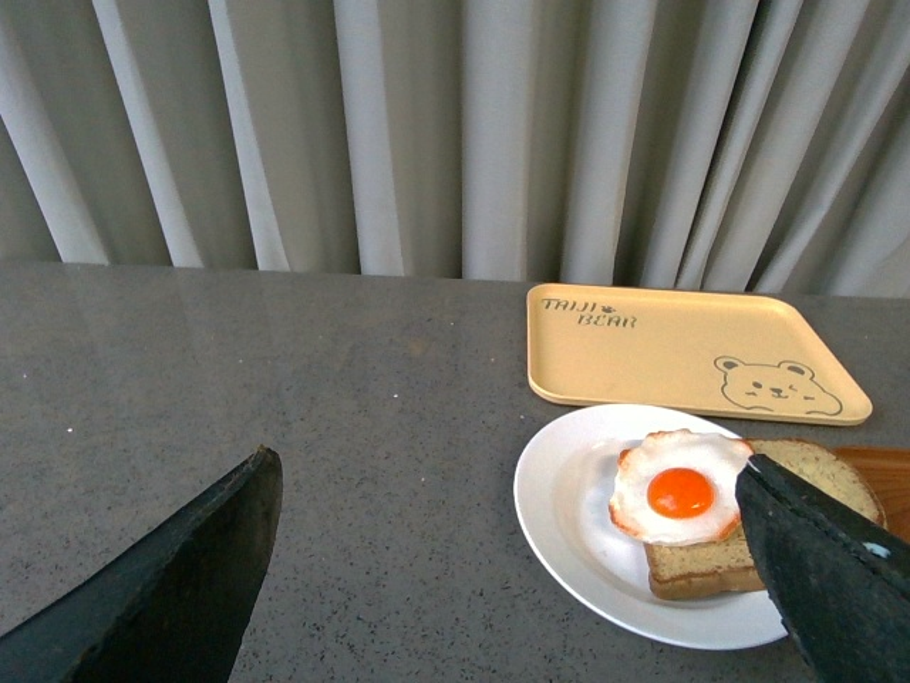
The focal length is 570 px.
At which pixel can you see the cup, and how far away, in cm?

not found

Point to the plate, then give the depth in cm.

(570, 498), 40.5 centimeters

